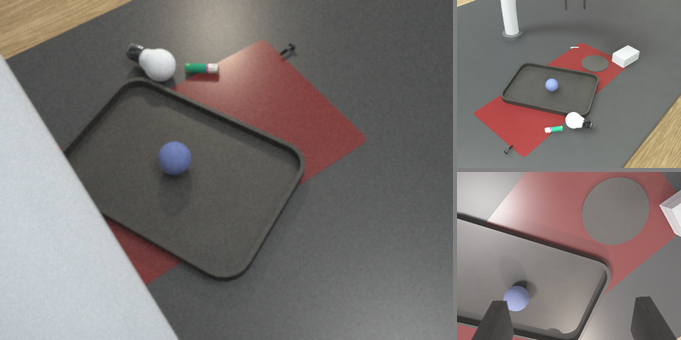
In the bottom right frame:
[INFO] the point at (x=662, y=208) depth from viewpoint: 284 mm
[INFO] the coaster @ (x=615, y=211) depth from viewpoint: 286 mm
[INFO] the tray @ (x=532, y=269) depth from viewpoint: 324 mm
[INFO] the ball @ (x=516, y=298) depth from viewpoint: 302 mm
